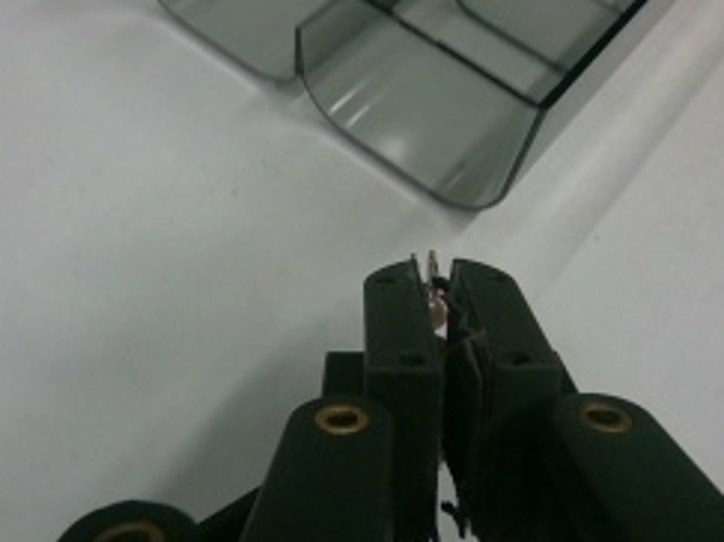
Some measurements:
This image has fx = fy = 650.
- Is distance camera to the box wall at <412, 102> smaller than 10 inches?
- yes
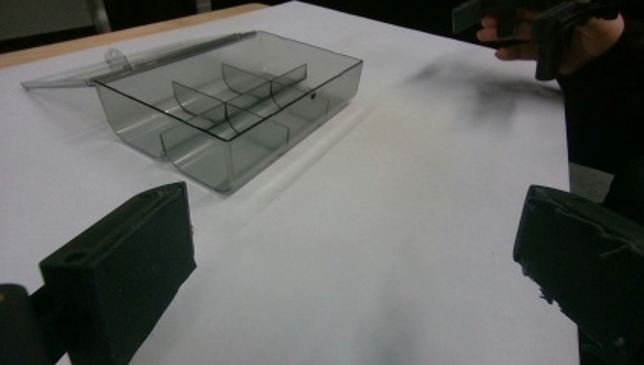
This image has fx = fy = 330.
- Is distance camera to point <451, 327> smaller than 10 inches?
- yes
